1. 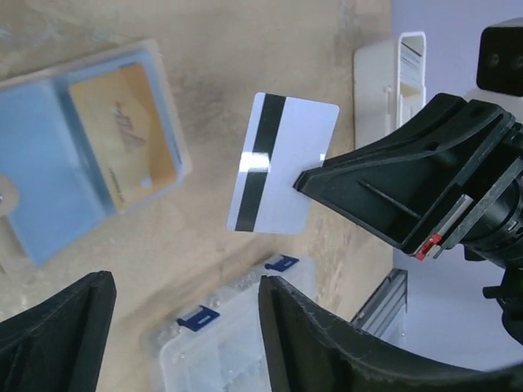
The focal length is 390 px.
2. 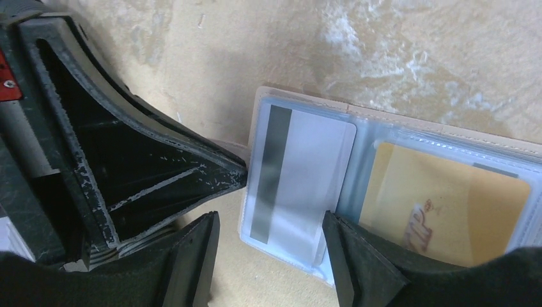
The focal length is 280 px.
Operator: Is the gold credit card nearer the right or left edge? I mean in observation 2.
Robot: Right
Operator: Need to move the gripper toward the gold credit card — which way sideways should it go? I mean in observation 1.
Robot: Left
